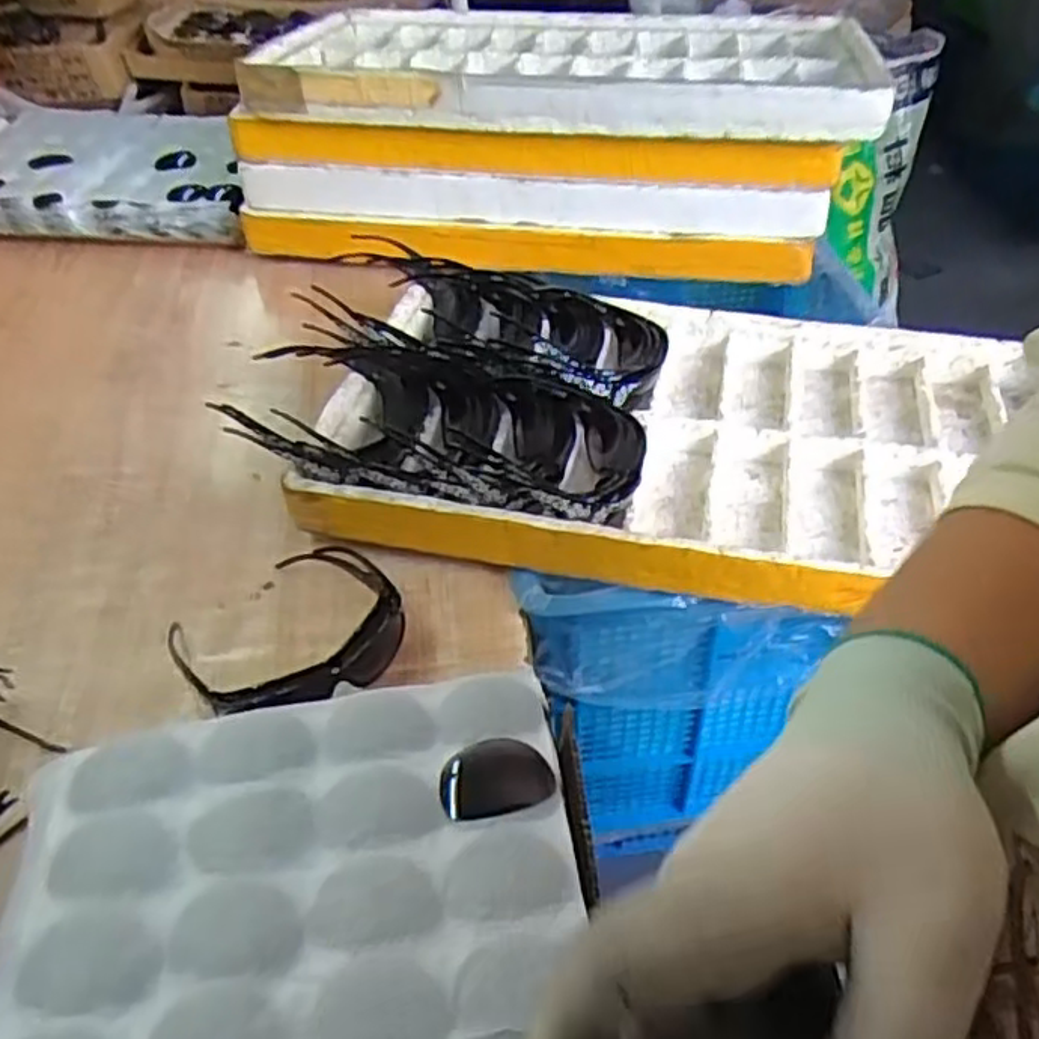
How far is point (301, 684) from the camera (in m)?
0.635
